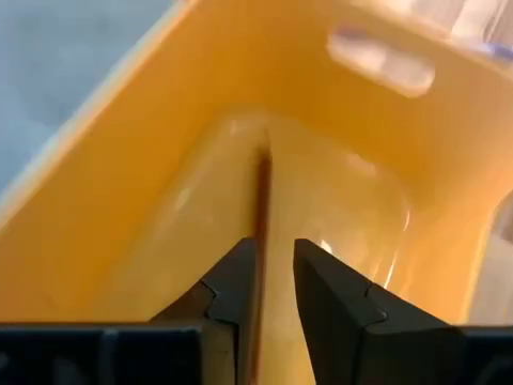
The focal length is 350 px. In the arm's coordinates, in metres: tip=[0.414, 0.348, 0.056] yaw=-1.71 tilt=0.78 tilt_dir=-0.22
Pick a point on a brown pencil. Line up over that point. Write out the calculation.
Brown pencil: pixel (262, 214)
Going straight down, the gripper lands at: (261, 287)
Offset right in the picture ~ 0.001 m
Offset up in the picture ~ 0.035 m
Picture right, in the arm's axes = (cos(yaw), sin(yaw)) = (cos(-1.71), sin(-1.71)) = (-0.139, -0.990)
Picture up, in the arm's axes = (-sin(yaw), cos(yaw)) = (0.990, -0.139)
Move = offset right * picture right + offset up * picture up = 0.001 * (-0.139, -0.990) + 0.035 * (0.990, -0.139) = (0.035, -0.006) m
Target = tip + move = (0.414, 0.348) + (0.035, -0.006) = (0.449, 0.342) m
Distance to move = sqrt(0.035**2 + (-0.006)**2) = 0.036 m
Lined up to begin with (within 0.02 m)? 0.036 >= 0.02, so no
